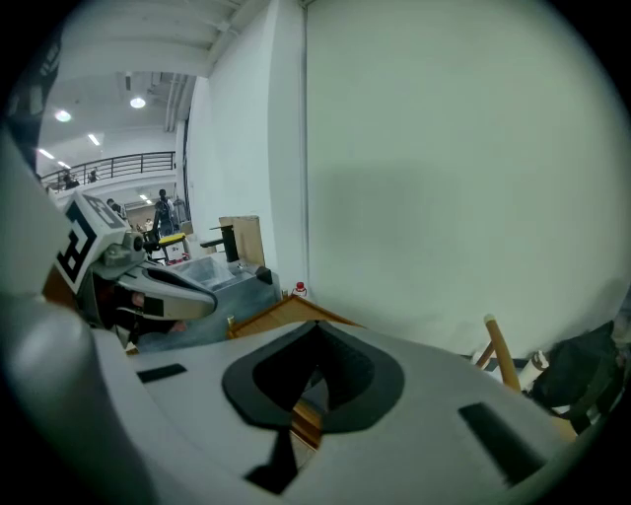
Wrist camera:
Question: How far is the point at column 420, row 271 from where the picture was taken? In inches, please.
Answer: 17.0

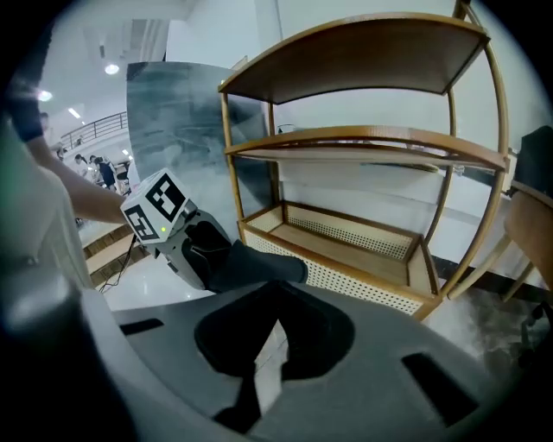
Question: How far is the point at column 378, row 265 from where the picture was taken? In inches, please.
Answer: 15.9

